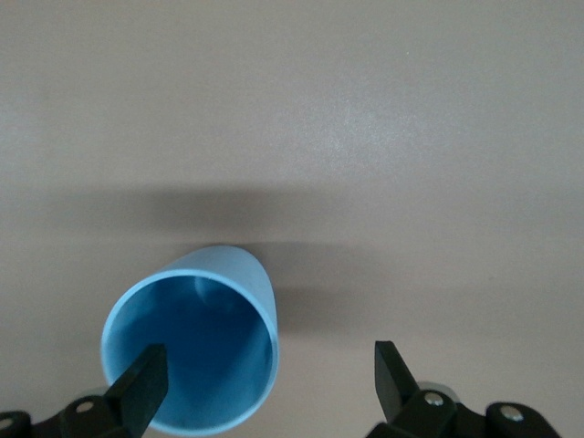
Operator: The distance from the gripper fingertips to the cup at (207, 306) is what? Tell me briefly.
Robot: Looks like 10.3 centimeters.
